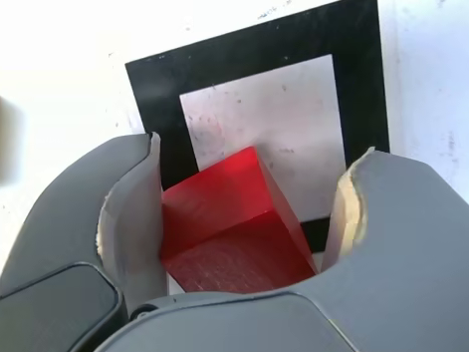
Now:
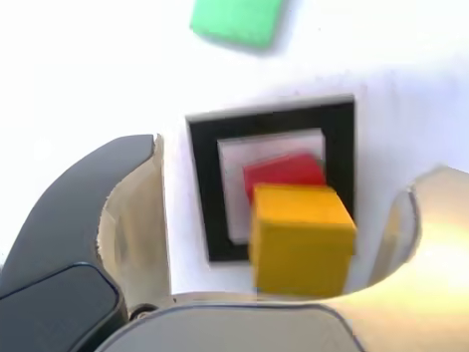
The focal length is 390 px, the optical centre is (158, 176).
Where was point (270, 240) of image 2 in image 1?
moved
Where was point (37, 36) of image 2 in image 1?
out of view
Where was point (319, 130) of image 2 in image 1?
[326, 50]
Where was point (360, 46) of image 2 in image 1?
out of view
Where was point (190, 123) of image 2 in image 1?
[132, 68]
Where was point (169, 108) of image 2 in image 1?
[97, 49]
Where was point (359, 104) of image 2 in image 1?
out of view
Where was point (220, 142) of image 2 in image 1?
[181, 91]
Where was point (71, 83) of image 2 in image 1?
out of view
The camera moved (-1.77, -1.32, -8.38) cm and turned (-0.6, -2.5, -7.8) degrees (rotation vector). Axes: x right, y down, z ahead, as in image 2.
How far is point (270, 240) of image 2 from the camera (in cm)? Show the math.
In image 1: it moved, so can't triangulate
Estimated depth ~ 17.7 cm
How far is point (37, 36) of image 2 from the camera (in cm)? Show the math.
In image 1: out of view, so can't triangulate
Estimated depth ~ 24.0 cm
